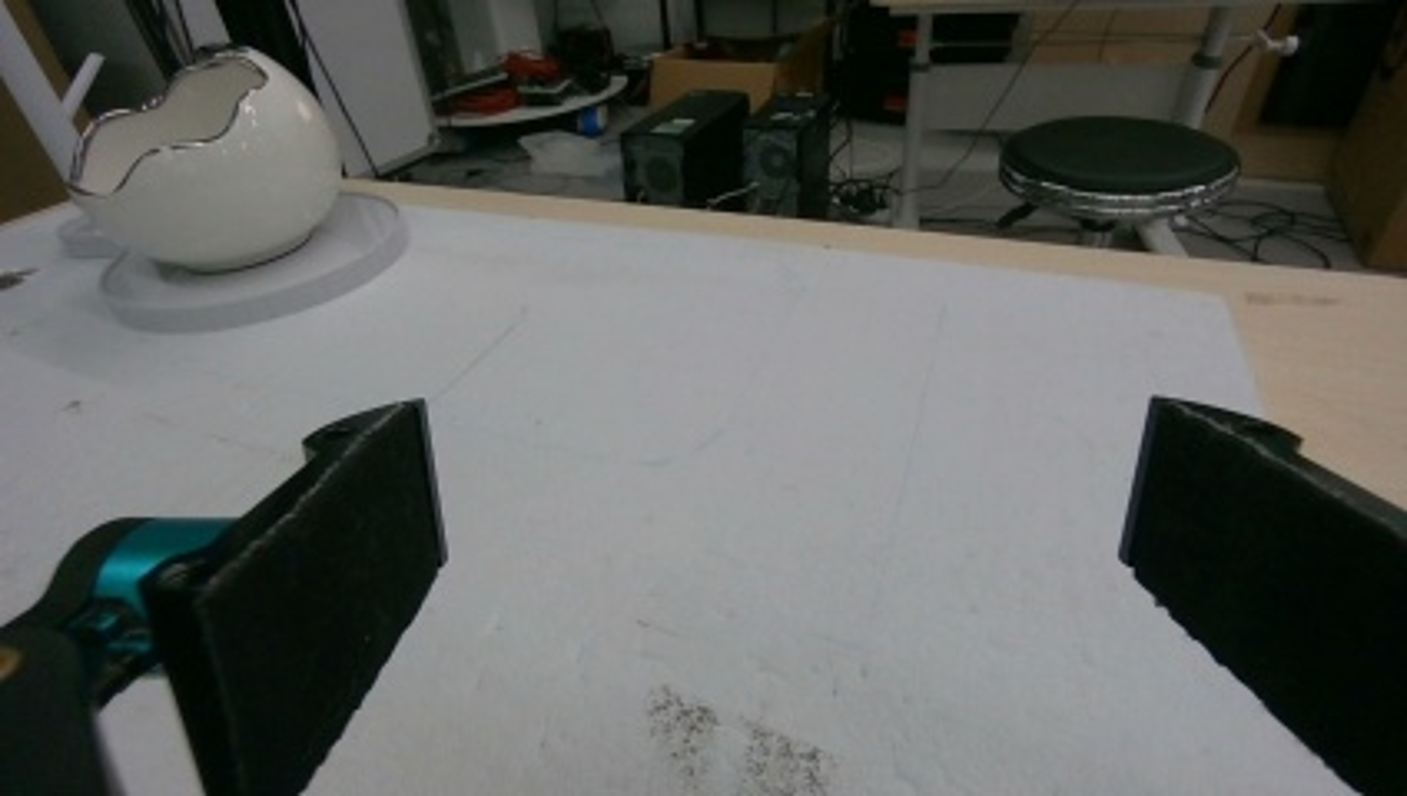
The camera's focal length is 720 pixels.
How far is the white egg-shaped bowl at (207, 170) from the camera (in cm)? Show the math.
Real size ~ 12.5 cm
Opposite edges: (108, 235), (320, 111)
Size in the image = sqrt((320 - 108)**2 + (235 - 111)**2) = 246 px
Depth = focal length * real size / size in the image = 720 * 12.5 / 246 = 36.6 cm
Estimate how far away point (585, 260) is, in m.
0.419
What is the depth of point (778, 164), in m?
1.704
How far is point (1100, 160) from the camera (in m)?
1.030
